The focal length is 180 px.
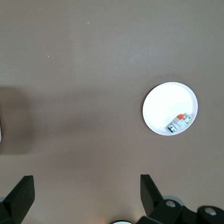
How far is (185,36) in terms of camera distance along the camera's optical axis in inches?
23.24

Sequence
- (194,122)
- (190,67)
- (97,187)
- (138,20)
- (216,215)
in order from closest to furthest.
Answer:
(216,215) < (138,20) < (190,67) < (194,122) < (97,187)

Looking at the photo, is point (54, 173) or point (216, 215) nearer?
point (216, 215)

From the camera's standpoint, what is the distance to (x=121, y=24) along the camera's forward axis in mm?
572

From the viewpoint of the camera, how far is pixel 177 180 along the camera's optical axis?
70.9cm

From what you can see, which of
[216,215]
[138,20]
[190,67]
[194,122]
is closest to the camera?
[216,215]

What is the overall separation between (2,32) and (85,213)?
0.74m

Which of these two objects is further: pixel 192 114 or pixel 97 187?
pixel 97 187

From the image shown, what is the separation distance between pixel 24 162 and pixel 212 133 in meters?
0.70

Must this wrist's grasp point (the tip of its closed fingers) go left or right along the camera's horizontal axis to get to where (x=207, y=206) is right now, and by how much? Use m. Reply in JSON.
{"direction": "right", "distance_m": 0.076}

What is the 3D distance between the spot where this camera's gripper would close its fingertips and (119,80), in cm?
48.1

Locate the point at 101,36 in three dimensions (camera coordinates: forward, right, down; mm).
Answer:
(577, -36, -242)

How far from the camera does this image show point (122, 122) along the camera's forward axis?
0.65 metres

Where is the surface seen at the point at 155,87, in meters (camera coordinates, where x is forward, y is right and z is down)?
(0.609, 0.143, -0.081)

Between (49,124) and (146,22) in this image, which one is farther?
(49,124)

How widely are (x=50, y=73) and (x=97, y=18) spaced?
23.2 cm

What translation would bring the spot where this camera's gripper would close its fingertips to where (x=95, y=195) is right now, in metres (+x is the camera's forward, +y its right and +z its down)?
(0.546, -0.045, 0.270)

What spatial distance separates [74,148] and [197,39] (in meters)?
0.56

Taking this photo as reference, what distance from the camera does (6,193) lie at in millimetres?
689

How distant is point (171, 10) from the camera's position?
1.872ft

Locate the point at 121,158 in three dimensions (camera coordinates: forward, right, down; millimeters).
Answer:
(676, 33, 173)

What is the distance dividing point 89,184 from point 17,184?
61.7cm

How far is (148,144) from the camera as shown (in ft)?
2.19

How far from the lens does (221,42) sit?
1.969ft

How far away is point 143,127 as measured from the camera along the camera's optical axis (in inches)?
25.69

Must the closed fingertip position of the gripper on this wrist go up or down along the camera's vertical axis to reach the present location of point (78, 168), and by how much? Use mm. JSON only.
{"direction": "down", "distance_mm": 154}

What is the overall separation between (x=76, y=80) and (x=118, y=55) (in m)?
0.16
